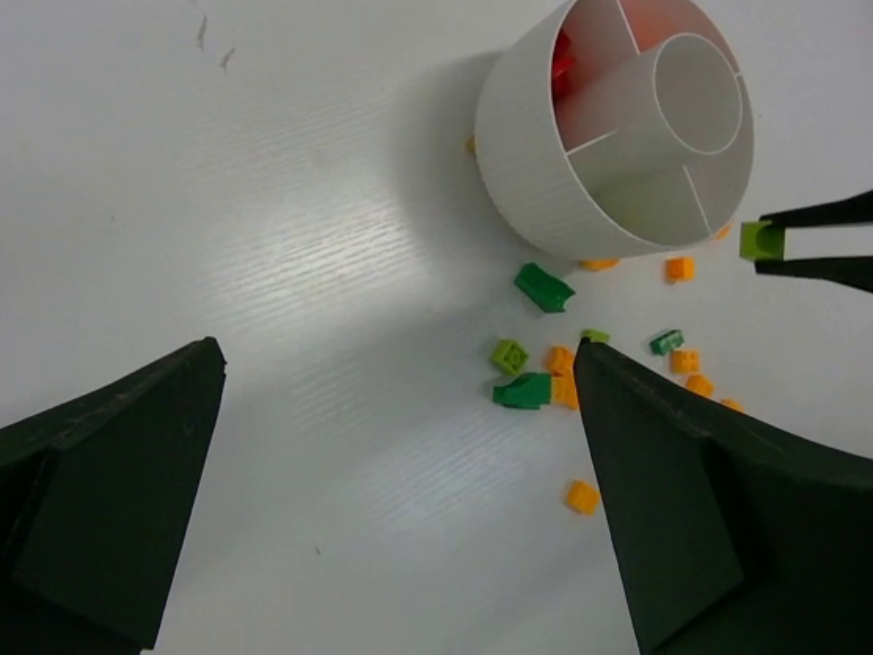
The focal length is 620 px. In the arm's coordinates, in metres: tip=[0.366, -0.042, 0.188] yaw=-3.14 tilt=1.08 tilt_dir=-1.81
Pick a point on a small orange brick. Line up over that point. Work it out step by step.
Small orange brick: at (685, 360)
Going straight down, the gripper lands at: (267, 366)
Gap right in the image ~ 0.291 m
Gap up in the image ~ 0.004 m
Image right, in the arm's axes = (cos(yaw), sin(yaw)) = (cos(-3.14), sin(-3.14)) = (-1.000, -0.002)
Image up, in the arm's axes = (-sin(yaw), cos(yaw)) = (0.002, -1.000)
Move = gap right * image right + gap up * image up = 0.291 * (-1.000, -0.002) + 0.004 * (0.002, -1.000) = (-0.291, -0.005) m
New position = tip + move = (0.366, -0.042) + (-0.291, -0.005) = (0.075, -0.047) m
Distance to move = sqrt((-0.291)**2 + (-0.005)**2) = 0.291 m
Lined up before moving (within 0.02 m)? 0.291 >= 0.02, so no
